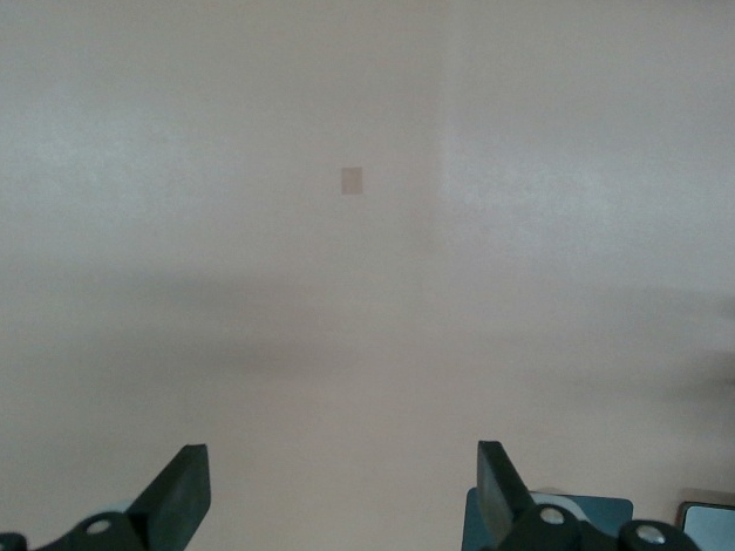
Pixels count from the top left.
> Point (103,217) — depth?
0.526 meters
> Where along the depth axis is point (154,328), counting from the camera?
0.538 meters
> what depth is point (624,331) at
0.527 meters
